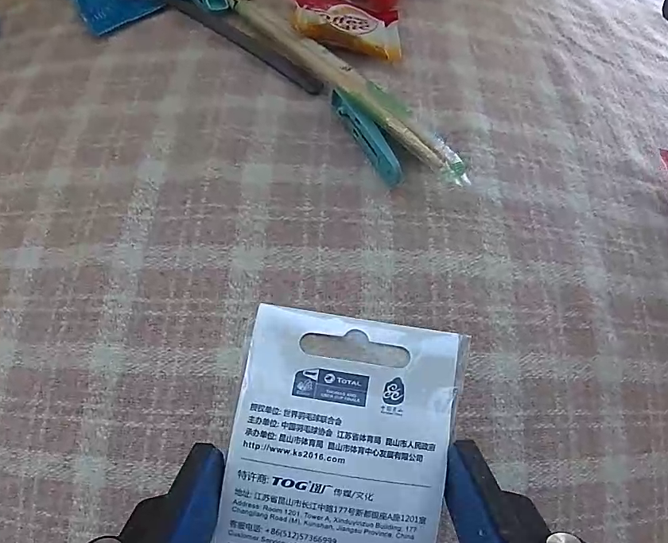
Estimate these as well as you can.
For the log: distance between the teal clip at (366,138) and the checked tablecloth at (103,261)? [centimeters] Reply in plain English.
Roughly 11.4 cm in a straight line.
Estimate the distance between the camera and the teal clip at (366,138). [centimeters] Reply in plain English.
It's roughly 19.7 cm from the lens.
Work out how far pixel (492,219) is from the camera's viewpoint. [centimeters] Reply in plain English.
Its depth is about 19.4 cm.
is the flat packet at (334,500) behind the checked tablecloth at (103,261) depth-wise
no
which one closer to camera, pixel (390,220) or pixel (239,343)? Reply in plain English.
It's pixel (239,343).
